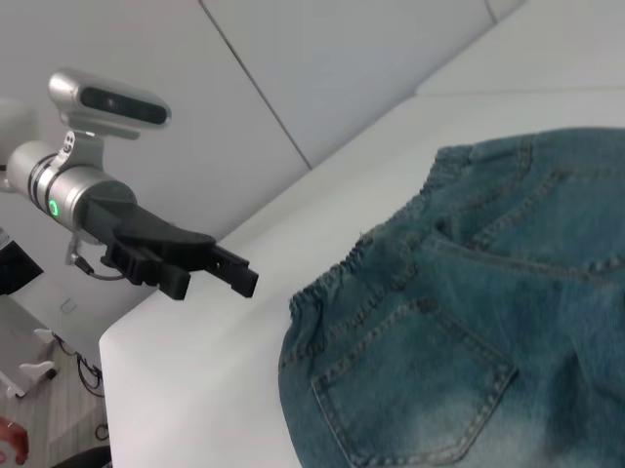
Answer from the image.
How far is the spot at pixel [181, 35] away from the shorts near [488, 341]? Report lengths in m. Roughly is fine. Format: JSON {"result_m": 0.61}
How far is the spot at pixel [434, 320] away from the spot at pixel [575, 45]? Report lengths in m. Roughly is fine. Format: JSON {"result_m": 0.48}
How far is the spot at pixel [188, 340] away from the spot at pixel [225, 48]? Report lengths in m. Roughly is fine. Format: JSON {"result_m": 0.41}
How far is the spot at pixel [344, 61] away from the spot at pixel [5, 317]? Report lengths in m. Roughly is fine. Format: JSON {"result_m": 3.01}
camera to the shorts near [488, 341] distance pls
Report lengths in m. Roughly is fine. Format: JSON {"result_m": 0.39}
depth check: the spot at pixel [575, 45] vs the spot at pixel [5, 317], which is farther
Format: JSON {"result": "spot at pixel [5, 317]"}
Give me the range from the camera to the spot at pixel [181, 35]. Report lengths in m. Roughly is fine. Format: JSON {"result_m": 0.80}
which one is more distant the spot at pixel [188, 340] or the spot at pixel [225, 48]
Format: JSON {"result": "spot at pixel [225, 48]"}
